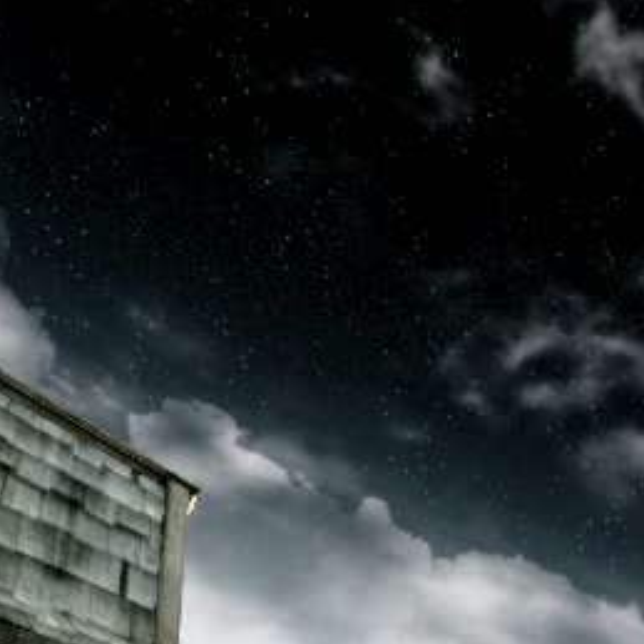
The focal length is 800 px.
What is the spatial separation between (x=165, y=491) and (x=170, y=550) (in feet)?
4.20

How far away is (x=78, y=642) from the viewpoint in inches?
429

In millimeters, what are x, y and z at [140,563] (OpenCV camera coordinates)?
(-2715, 3960, 13293)

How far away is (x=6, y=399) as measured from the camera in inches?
528

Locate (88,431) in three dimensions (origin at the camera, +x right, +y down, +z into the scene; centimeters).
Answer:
(-357, 194, 1407)

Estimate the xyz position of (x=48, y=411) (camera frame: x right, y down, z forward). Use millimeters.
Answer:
(-4048, 1567, 13751)

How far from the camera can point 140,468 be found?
576 inches

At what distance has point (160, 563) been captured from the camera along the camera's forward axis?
13.5m

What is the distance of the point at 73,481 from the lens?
13357 mm

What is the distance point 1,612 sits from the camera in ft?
34.1

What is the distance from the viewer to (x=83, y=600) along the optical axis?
39.3ft

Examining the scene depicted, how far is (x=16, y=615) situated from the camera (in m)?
10.6

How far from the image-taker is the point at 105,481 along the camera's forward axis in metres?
13.9
